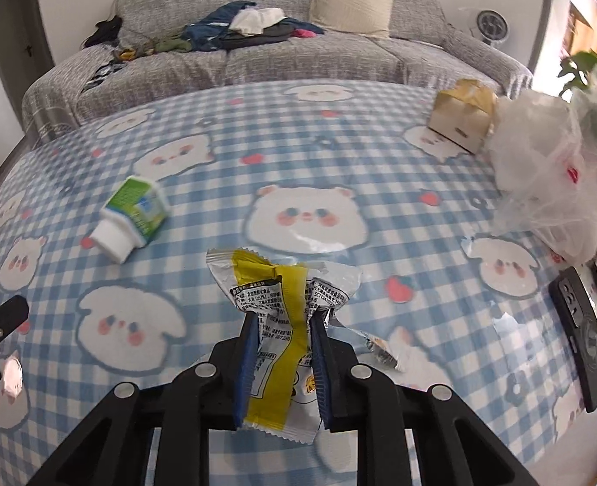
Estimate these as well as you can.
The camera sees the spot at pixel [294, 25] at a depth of 90.0 cm.
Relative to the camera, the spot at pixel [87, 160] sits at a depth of 28.8 cm.
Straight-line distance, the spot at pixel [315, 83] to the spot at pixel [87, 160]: 39.4 cm.
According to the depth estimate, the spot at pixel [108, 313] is 16.4 cm from the camera.
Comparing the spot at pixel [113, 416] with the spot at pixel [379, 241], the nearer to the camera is the spot at pixel [113, 416].
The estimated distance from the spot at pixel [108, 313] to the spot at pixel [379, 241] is 22.5 cm.
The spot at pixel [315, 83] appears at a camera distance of 41.4 cm.
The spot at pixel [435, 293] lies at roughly 18.5 cm from the camera.
